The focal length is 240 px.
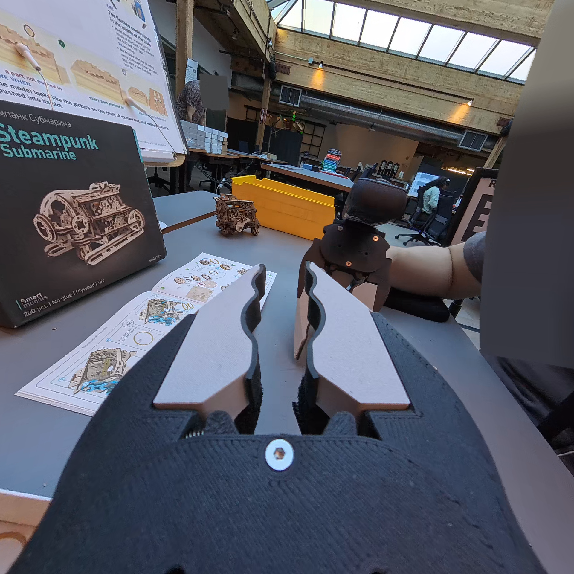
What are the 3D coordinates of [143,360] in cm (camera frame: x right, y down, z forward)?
(-4.5, 2.3, 7.6)

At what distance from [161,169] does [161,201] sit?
3734 mm

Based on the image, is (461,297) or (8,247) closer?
(8,247)

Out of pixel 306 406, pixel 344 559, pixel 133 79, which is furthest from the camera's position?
pixel 133 79

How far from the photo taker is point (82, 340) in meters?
0.223

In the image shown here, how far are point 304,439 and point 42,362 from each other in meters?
0.249

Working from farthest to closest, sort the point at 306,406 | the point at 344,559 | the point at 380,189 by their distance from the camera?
1. the point at 306,406
2. the point at 380,189
3. the point at 344,559

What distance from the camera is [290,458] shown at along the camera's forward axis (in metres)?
0.051

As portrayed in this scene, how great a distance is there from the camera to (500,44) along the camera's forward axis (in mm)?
4812

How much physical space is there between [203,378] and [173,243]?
1.416 feet

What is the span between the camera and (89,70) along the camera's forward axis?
30.6 centimetres

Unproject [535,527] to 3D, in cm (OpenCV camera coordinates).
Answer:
(18.2, 17.6, 17.6)

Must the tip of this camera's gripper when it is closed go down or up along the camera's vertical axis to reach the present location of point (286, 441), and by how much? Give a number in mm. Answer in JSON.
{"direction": "down", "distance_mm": 48}

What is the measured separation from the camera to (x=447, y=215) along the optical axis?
3.376 m

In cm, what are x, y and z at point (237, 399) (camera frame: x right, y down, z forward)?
(-1.5, 3.3, 7.1)

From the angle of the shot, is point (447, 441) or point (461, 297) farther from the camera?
point (461, 297)

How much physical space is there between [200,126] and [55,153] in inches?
128.87

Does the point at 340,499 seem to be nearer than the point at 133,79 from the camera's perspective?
Yes

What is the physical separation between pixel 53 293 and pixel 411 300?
479 mm

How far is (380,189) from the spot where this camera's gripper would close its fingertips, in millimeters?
102

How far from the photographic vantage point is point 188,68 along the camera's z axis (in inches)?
142.85

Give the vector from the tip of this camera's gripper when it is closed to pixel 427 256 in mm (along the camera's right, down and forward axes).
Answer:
(234, -36, 248)

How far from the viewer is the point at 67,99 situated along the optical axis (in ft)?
0.918

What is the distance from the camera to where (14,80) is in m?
0.235

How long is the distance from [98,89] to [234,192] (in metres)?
0.341

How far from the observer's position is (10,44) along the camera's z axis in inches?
9.22

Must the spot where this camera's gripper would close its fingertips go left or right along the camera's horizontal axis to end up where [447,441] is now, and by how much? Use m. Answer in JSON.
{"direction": "right", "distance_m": 0.038}
